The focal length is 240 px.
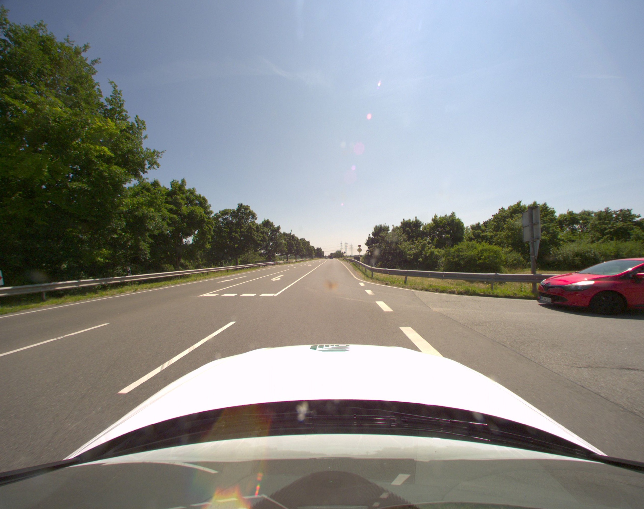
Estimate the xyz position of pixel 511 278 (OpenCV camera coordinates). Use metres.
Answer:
(6.88, 0.94, 8.95)

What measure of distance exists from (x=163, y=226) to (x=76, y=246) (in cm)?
404

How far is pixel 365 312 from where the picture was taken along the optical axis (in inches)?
254

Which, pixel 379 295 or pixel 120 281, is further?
pixel 120 281

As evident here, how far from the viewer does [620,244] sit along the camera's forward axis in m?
29.4

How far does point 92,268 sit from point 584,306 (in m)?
21.9

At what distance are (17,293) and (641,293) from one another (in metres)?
18.5

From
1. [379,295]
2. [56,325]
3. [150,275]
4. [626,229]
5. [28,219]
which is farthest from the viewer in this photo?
[626,229]

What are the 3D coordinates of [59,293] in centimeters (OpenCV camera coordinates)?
(-1277, 191, 1153)

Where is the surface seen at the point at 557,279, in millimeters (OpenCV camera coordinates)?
(6523, 736, 6794)

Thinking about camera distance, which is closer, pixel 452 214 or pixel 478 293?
pixel 478 293

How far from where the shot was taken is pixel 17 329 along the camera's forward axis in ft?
17.9

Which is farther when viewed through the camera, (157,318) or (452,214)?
(452,214)

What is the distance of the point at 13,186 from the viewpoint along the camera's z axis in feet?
35.9

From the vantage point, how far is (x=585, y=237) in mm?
38351

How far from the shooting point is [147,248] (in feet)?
50.3

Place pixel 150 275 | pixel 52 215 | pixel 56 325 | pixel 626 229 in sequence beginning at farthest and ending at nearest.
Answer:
pixel 626 229 → pixel 150 275 → pixel 52 215 → pixel 56 325

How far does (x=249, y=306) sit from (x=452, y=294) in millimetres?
7843

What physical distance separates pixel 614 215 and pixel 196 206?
60940 millimetres

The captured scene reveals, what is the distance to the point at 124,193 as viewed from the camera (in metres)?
11.0

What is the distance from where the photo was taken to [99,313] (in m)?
7.05

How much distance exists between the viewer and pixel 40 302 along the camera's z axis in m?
9.04

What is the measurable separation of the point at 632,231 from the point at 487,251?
22884mm
